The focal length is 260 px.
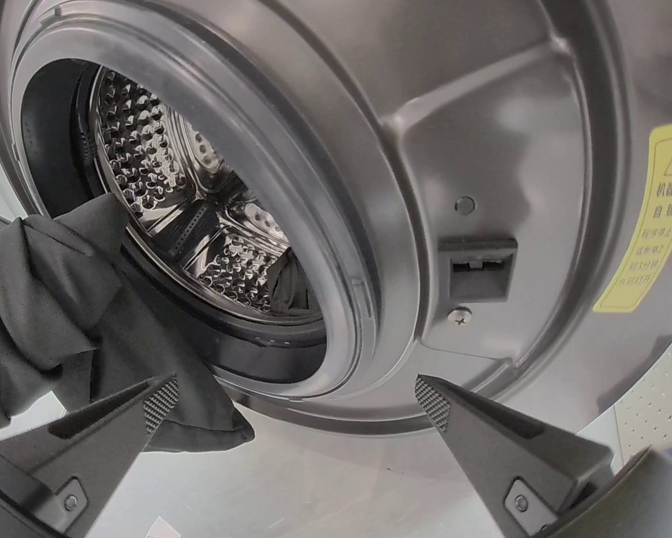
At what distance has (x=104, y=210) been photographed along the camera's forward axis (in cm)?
13.4

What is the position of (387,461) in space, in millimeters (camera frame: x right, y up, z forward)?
(82, -273, 319)

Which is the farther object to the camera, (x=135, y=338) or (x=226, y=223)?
(x=226, y=223)

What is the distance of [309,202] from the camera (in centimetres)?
7.1

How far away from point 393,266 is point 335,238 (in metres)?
0.021

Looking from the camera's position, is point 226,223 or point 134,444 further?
point 226,223

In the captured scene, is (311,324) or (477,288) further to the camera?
(311,324)

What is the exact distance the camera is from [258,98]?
0.176ft

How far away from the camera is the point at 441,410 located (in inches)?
3.44

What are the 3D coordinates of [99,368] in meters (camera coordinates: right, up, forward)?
(-0.166, -0.078, 0.129)

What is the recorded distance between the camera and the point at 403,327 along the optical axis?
102 millimetres

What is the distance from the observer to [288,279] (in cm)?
41.1

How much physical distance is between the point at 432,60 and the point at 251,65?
0.042 meters

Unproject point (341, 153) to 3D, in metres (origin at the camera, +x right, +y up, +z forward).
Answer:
(0.002, 0.029, 0.062)

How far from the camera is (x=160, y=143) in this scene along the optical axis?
1.159ft

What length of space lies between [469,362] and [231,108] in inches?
4.95

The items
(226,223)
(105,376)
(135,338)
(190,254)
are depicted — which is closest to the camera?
(105,376)

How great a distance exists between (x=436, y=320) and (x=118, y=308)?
212 millimetres

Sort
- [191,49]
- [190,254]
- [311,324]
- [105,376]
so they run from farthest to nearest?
[190,254] → [311,324] → [105,376] → [191,49]

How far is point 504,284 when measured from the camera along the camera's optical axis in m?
0.071

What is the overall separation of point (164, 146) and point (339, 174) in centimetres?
46.5

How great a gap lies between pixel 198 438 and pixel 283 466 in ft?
1.084

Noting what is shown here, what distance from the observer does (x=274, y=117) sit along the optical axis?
5.7cm
